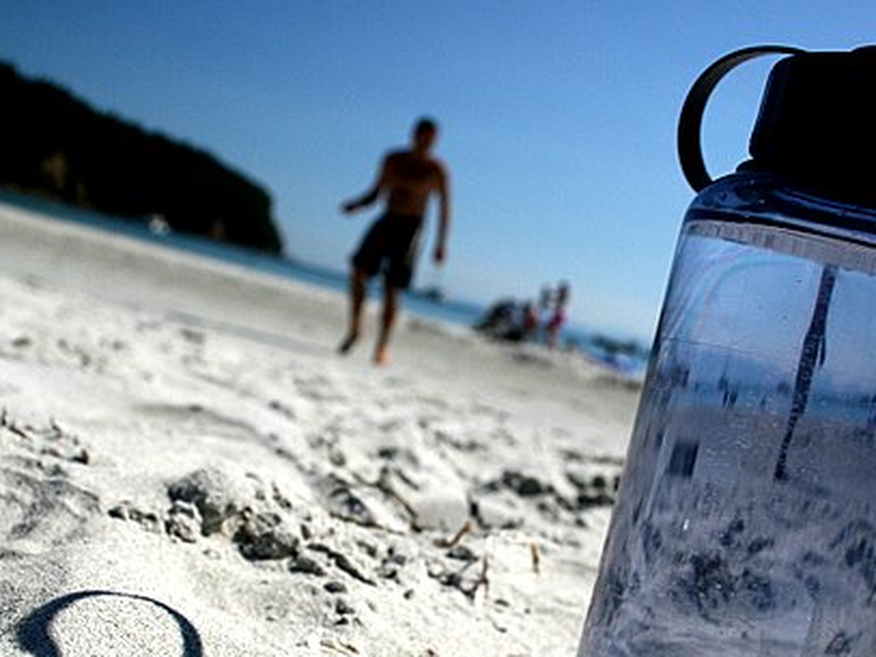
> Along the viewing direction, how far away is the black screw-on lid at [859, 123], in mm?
266mm
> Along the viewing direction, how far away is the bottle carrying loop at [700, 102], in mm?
321mm
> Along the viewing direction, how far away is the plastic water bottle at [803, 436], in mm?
280mm
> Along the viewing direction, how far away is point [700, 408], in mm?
292mm
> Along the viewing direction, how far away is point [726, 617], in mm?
285mm
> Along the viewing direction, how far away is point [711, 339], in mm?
294mm
